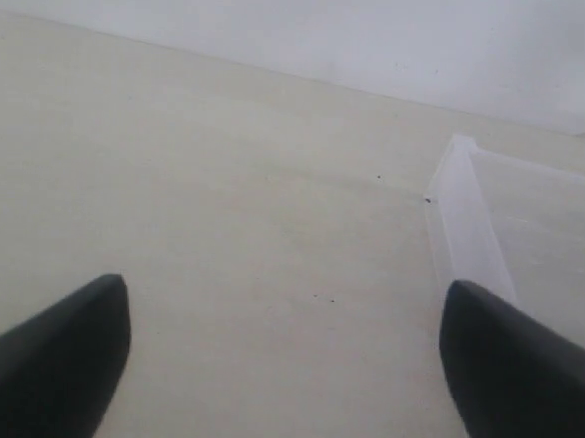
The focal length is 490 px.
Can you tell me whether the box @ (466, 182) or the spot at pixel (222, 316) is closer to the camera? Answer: The spot at pixel (222, 316)
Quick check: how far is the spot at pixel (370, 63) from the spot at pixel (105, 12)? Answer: 34.7 cm
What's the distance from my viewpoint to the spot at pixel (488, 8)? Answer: 57.8 cm
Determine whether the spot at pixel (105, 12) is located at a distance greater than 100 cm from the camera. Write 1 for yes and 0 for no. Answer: 0
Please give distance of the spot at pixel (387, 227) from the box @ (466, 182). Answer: 7.8 cm
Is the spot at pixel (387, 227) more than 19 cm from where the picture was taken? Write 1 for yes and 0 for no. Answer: 1
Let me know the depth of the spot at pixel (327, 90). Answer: 64.6 cm
